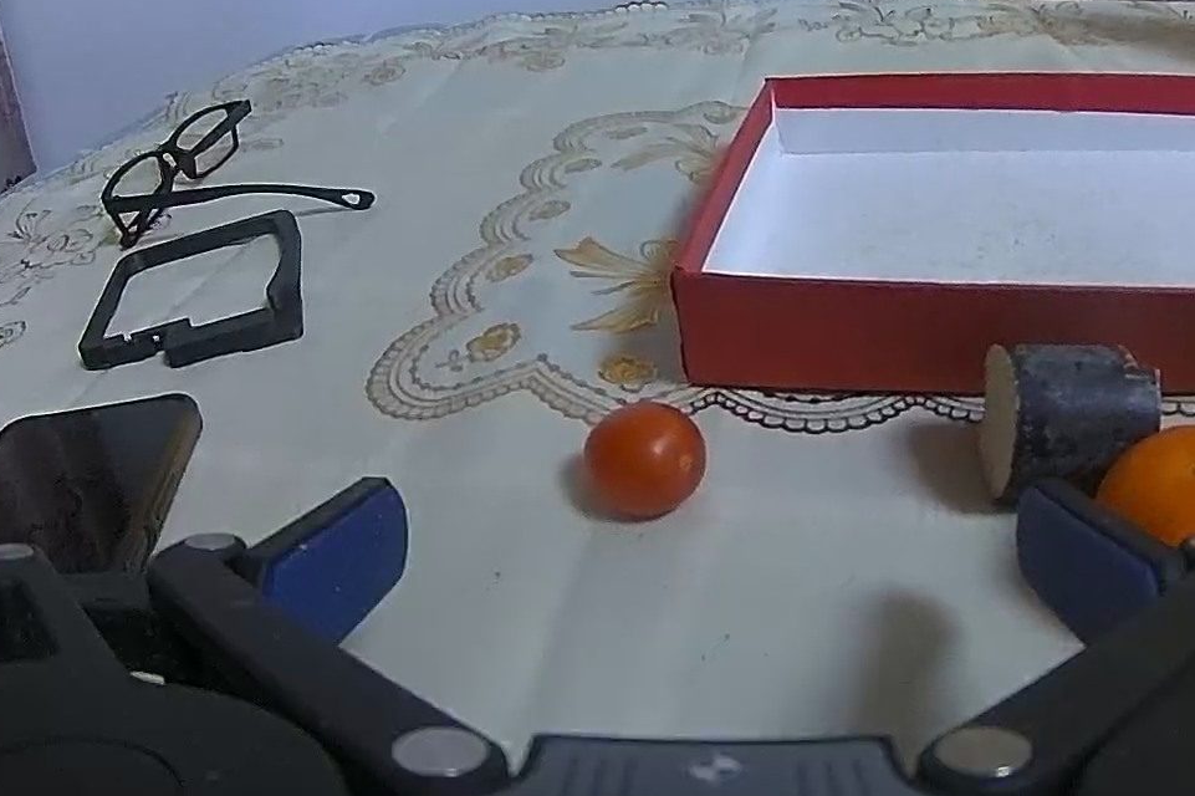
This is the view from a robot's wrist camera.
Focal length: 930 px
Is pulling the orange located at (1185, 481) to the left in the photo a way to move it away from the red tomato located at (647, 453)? no
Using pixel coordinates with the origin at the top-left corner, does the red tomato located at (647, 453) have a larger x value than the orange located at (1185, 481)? no
